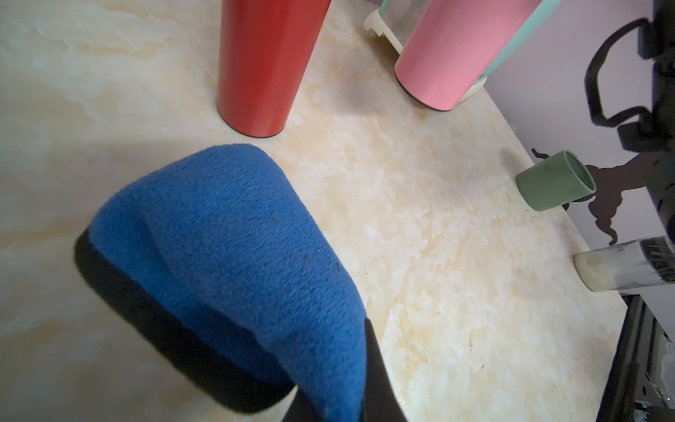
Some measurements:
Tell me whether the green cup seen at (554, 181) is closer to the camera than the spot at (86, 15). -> No.
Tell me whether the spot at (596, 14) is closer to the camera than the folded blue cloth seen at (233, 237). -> No.
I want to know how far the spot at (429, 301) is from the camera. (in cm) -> Close to 24.0 cm.
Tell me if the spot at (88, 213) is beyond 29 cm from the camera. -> No.
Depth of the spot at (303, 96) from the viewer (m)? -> Around 0.275 m.
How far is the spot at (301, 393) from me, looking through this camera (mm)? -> Roughly 61 mm.
